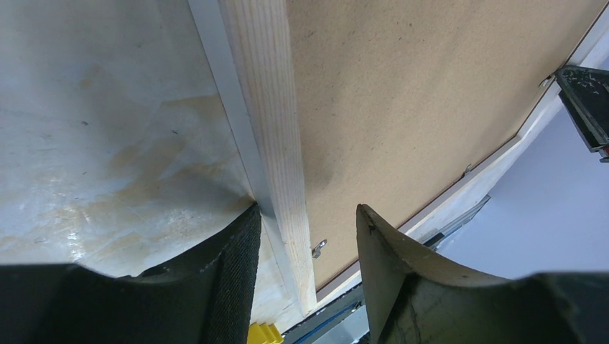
**How far am I from the wood strip @ 263,118, measured at the fingertips (inches)? Number only.**
2.5

